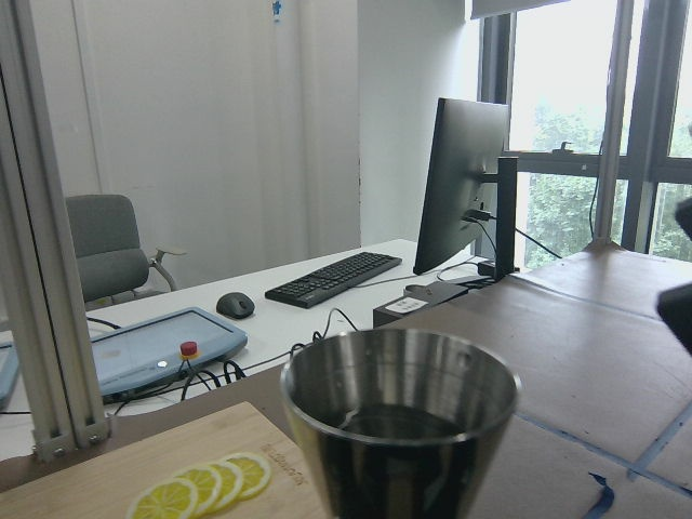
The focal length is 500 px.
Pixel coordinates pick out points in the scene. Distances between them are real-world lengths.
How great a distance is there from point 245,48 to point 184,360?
2166mm

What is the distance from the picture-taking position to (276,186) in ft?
8.950

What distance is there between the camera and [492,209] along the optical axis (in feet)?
4.107

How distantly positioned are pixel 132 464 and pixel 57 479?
6.2cm

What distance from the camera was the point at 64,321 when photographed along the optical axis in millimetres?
471

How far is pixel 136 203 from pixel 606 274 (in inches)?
81.02

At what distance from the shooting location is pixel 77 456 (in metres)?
0.484

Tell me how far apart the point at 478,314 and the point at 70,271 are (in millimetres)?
614

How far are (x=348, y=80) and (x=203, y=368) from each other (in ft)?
5.683

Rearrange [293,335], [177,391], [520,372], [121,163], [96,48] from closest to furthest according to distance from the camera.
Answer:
[520,372] → [177,391] → [293,335] → [96,48] → [121,163]

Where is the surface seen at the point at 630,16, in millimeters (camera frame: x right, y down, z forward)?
(610, -528, 1073)

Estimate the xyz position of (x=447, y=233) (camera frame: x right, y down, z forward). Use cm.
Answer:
(19.9, -5.8, 99.9)

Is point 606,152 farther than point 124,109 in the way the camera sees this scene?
No

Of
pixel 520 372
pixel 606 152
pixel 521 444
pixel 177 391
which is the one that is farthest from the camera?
pixel 606 152

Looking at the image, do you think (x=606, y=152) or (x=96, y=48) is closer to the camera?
(x=606, y=152)

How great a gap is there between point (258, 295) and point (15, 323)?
0.803 metres

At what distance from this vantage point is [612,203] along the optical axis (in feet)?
3.856

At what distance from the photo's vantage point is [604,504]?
0.430 m

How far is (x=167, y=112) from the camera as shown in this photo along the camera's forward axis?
7.858ft

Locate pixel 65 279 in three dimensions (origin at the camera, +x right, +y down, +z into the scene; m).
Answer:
(-0.261, 0.016, 0.465)

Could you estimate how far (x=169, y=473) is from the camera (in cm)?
44.9

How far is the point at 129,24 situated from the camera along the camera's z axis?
221.0 centimetres
